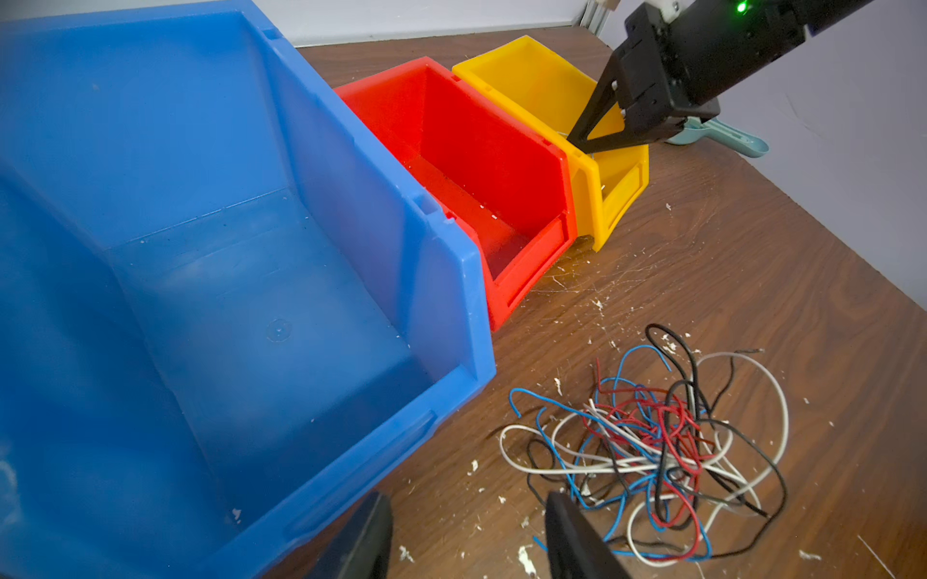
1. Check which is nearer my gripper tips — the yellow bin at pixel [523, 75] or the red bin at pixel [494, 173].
closer: the red bin
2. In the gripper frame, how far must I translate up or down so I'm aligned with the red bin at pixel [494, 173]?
The up/down move of the end effector in its own frame that lines it up with the red bin at pixel [494, 173] is 6 cm up.
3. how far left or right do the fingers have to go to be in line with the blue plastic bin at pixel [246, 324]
14 cm to the left.
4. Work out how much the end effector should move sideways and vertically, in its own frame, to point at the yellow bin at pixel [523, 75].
Move 6 cm to the right and 14 cm up.
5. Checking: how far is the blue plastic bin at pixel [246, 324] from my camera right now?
About 22 cm from the camera.
